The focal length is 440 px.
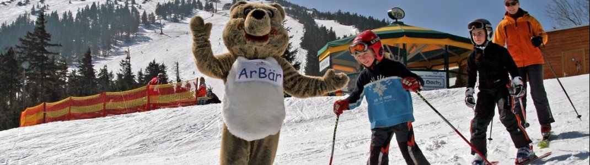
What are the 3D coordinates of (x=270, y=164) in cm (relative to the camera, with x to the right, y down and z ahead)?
(-20, 66, 355)

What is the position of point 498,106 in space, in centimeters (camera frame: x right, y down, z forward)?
(176, 21, 383)

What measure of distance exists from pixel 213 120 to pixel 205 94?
18.0ft

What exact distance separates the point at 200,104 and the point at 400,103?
41.7 ft

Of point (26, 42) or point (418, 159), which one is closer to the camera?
point (418, 159)

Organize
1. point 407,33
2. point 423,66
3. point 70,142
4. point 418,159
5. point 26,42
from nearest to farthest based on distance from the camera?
point 418,159, point 70,142, point 407,33, point 423,66, point 26,42

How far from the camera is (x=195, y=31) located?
3697mm

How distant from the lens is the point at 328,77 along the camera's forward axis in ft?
13.2

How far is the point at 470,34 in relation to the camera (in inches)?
158

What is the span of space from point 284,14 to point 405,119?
152 centimetres

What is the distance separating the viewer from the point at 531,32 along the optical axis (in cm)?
475

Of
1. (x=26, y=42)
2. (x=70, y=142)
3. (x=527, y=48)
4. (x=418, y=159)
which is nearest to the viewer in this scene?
(x=418, y=159)

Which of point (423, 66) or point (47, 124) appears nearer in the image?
point (47, 124)

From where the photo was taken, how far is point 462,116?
7500 millimetres

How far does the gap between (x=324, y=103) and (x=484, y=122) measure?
7.59 m

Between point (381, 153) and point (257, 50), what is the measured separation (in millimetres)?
1350

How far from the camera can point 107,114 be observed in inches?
672

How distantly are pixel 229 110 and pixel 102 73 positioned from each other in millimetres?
61690

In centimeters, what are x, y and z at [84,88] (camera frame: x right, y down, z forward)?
(-2206, 66, 4644)

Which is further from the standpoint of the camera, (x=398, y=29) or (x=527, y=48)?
(x=398, y=29)

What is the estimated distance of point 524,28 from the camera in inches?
188

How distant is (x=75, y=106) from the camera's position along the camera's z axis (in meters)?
17.6

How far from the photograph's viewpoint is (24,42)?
129ft
